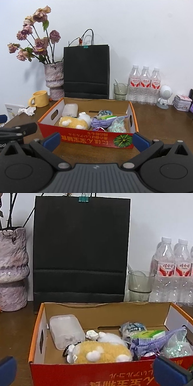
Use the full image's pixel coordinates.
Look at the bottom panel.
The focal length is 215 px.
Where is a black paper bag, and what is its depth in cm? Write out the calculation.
Pixel: (80, 250)
Opposite edges: (32, 252), (127, 256)
Span in the image = sqrt((127 - 32)^2 + (256 - 252)^2) = 95 px
Real span ≈ 25.4 cm
Distance from the camera = focal length * real span / span in the image = 215 * 25.4 / 95 = 57.5 cm
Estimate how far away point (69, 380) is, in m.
0.310
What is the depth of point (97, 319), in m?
0.528
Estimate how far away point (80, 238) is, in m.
0.547
